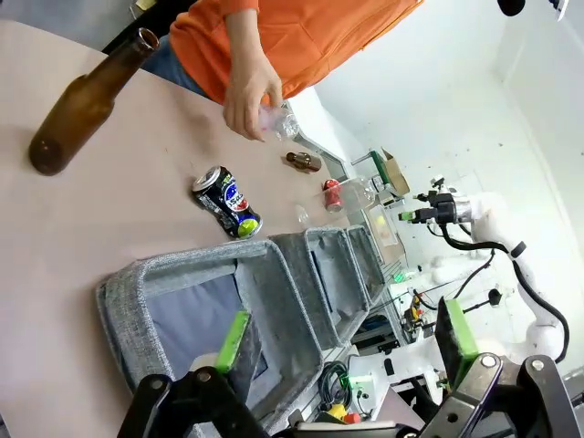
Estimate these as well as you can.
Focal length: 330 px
- How much distance separates the camera from the surface at (x=186, y=139), in m? Round it.
- 0.6m
- Which of the two, the surface at (x=566, y=139) or the surface at (x=342, y=255), is further from the camera?
- The surface at (x=566, y=139)
- Please tell me whether the Bottle bin at (x=138, y=283) or the surface at (x=542, y=55) is farther from the camera.
- The surface at (x=542, y=55)
- Which is closer to the camera if you compare the surface at (x=385, y=170) and the surface at (x=430, y=67)?
- The surface at (x=385, y=170)
- what's the real distance the surface at (x=542, y=55) to the Bottle bin at (x=138, y=283)
(Unit: m) Round it.
- 3.7m
- What is the true 3D distance from the surface at (x=566, y=139) to the surface at (x=342, y=255), in m? Round it.
- 3.1m
- Give the 3D distance separating the surface at (x=430, y=67) and the surface at (x=385, y=170). (Unit: m) Round it.
- 1.4m
